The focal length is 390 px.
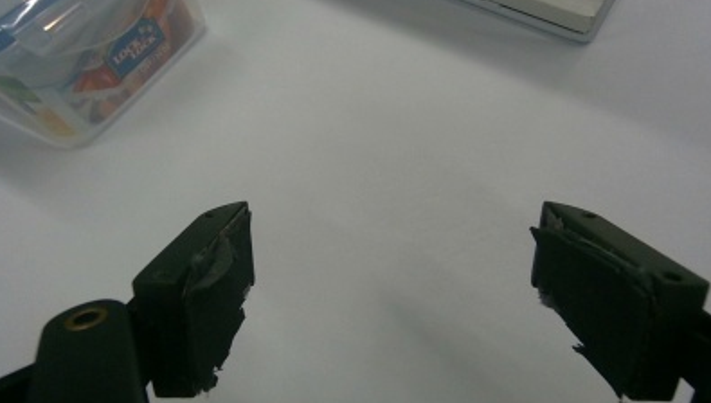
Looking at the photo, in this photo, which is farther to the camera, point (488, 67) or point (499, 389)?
point (488, 67)

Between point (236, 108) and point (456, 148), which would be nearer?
point (456, 148)

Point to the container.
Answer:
(87, 49)

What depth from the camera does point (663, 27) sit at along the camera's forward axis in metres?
0.219

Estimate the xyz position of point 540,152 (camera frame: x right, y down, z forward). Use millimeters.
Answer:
(89, -24, 187)

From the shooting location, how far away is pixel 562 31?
21.7cm

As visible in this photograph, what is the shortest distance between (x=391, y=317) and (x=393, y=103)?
0.364 ft

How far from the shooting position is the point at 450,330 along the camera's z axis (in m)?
0.152

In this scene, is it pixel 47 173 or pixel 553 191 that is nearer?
pixel 553 191

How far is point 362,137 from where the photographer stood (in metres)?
0.198

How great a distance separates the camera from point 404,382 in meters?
0.144

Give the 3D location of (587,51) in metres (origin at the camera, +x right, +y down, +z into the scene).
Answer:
(0.129, -0.083, 0.214)

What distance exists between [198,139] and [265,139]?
0.118ft

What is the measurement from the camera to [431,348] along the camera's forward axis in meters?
0.149

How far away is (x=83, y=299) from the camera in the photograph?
0.552 ft

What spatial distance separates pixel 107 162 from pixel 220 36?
4.00 inches

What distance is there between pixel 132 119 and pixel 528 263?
0.214 metres

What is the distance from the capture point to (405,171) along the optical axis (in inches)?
7.35
